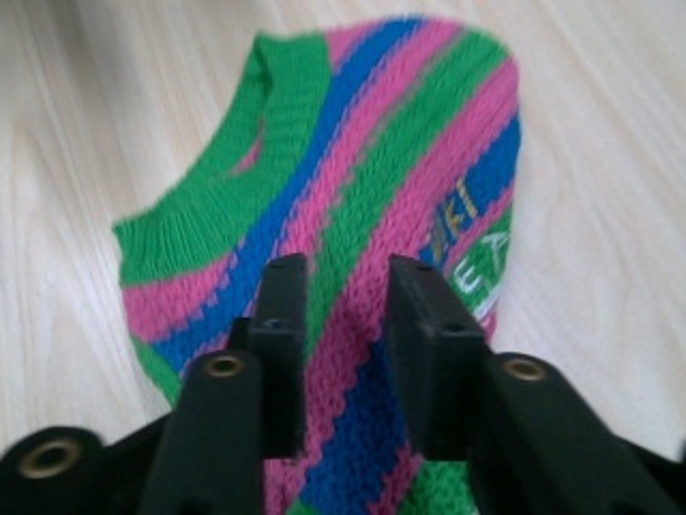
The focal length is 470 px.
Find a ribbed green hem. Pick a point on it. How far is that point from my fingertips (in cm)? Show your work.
Where the fingertips would meet: at (336, 284), depth ≈ 11.2 cm
Ribbed green hem: at (181, 234), depth ≈ 15.3 cm
Ahead = object depth - fingertip depth = 15.3 - 11.2 = 4.1 cm
Right of the fingertips ≈ -4.8 cm
Down from the fingertips ≈ -1.4 cm
Straight-line distance = √(ahead² + right² + down²) = √(4.1² + (-4.8)² + (-1.4)²) = 6.5 cm
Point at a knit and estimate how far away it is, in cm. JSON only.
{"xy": [352, 170], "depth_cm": 13.7}
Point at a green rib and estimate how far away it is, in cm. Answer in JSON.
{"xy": [461, 69], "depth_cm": 15.7}
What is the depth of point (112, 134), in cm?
18.5
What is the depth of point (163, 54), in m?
0.197
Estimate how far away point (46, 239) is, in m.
0.172
